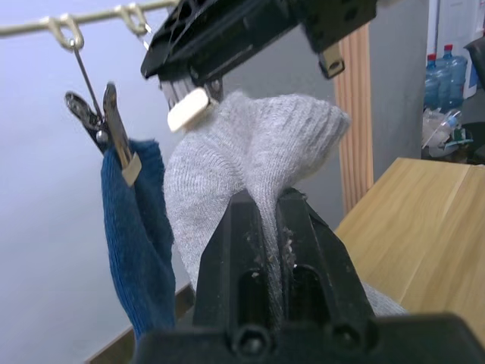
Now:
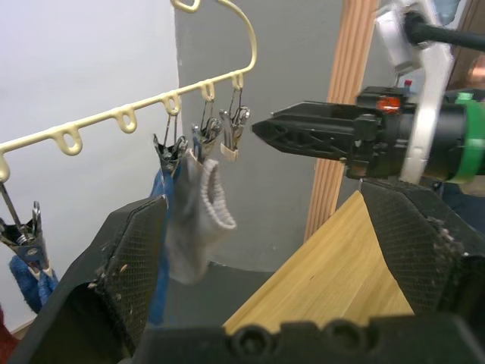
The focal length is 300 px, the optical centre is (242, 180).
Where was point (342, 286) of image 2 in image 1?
[393, 269]
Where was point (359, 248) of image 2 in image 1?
[410, 220]
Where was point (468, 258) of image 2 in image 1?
on the gripper
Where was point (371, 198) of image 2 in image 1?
on the gripper
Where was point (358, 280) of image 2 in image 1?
[414, 258]
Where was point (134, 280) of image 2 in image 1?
on the gripper
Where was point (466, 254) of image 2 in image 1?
on the gripper
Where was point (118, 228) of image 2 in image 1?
on the gripper
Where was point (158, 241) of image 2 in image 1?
on the gripper
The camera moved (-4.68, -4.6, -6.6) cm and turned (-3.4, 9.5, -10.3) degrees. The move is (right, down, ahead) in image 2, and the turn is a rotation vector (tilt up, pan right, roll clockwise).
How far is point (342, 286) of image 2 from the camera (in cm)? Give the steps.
In image 1: (393, 269)
Lens distortion: small
With the camera's turn undone = (393, 269) rotated by (3.4, -9.5, 10.3) degrees = (318, 264)
Disparity in x = 318 - 342 = -24 px
Pixels from centre = 318 - 242 = 76 px
Depth = (focal length · move right - pixels from centre · move ahead) / disparity = (300 · (-4.68) - 76 · (-6.6)) / (-24) = (-1404 - (-501.6)) / (-24) = -902.4 / (-24) = 37.6 cm
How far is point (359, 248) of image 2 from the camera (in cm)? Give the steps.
In image 1: (410, 220)
Lens distortion: small
With the camera's turn undone = (410, 220) rotated by (3.4, -9.5, 10.3) degrees = (342, 223)
Disparity in y = 223 - 248 = -25 px
Pixels from centre = 223 - 180 = 43 px
Depth = (focal length · move down - pixels from centre · move ahead) / disparity = (300 · (-4.6) - 43 · (-6.6)) / (-25) = (-1380 - (-283.8)) / (-25) = -1096.2 / (-25) = 43.8 cm
